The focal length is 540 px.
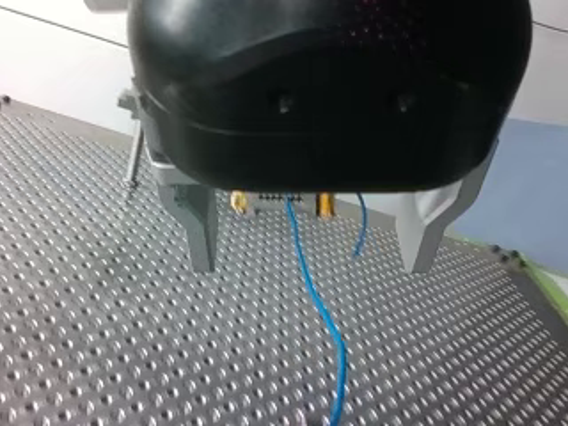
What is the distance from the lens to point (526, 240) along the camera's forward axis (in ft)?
3.38

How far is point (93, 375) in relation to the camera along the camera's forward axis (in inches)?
14.15

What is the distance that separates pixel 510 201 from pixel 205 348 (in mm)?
863

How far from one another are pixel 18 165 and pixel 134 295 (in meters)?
0.25

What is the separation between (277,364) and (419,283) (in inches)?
10.73

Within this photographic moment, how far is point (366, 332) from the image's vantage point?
20.11 inches

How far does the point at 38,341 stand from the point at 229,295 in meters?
0.17

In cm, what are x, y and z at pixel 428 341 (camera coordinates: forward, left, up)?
(53.3, -14.3, -12.7)

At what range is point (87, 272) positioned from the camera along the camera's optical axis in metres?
0.46

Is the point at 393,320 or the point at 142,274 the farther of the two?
the point at 393,320

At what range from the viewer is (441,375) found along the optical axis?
488mm

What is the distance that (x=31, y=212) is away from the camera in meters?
0.51

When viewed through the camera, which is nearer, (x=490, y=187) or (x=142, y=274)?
(x=142, y=274)

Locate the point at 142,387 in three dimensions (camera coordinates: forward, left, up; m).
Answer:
(0.368, 0.098, -0.121)

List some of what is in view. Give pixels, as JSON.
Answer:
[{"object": "cable", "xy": [316, 300]}]

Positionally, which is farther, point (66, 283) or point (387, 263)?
point (387, 263)

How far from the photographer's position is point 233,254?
1.844ft

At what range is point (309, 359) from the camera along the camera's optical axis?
446mm
